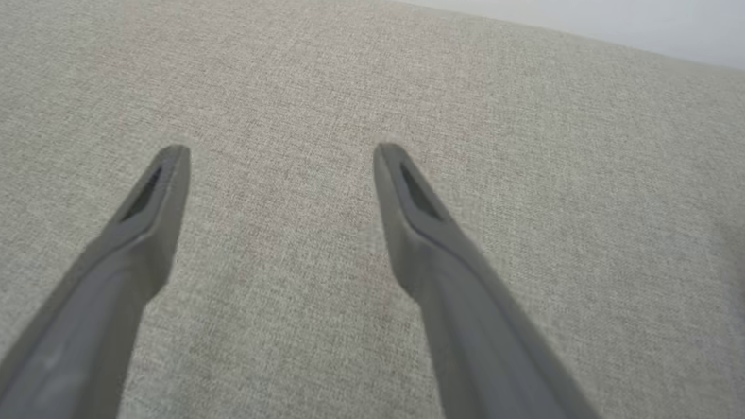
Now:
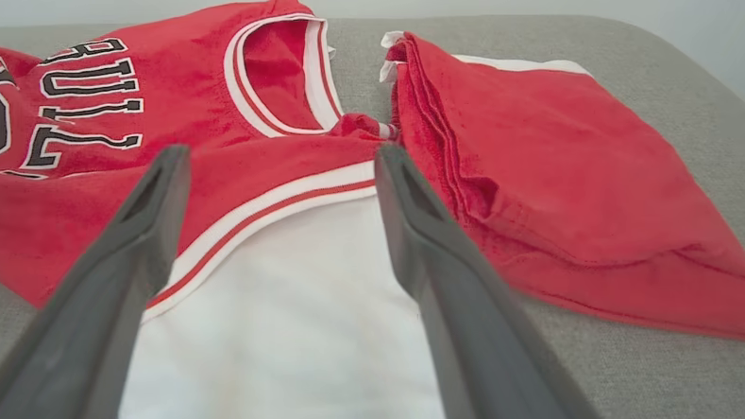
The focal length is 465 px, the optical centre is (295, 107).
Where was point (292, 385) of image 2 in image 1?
out of view
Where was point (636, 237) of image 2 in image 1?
out of view
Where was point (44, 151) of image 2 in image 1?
hidden
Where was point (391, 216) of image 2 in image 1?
on the gripper
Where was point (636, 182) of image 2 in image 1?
out of view
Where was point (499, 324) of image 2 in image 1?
on the gripper
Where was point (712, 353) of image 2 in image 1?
out of view
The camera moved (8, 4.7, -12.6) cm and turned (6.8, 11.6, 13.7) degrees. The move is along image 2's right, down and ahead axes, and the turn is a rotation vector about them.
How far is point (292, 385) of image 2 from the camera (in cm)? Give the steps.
In image 1: out of view, so can't triangulate
Estimated depth ≈ 17.8 cm
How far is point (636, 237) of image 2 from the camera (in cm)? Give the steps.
In image 1: out of view, so can't triangulate
Estimated depth ≈ 19.0 cm
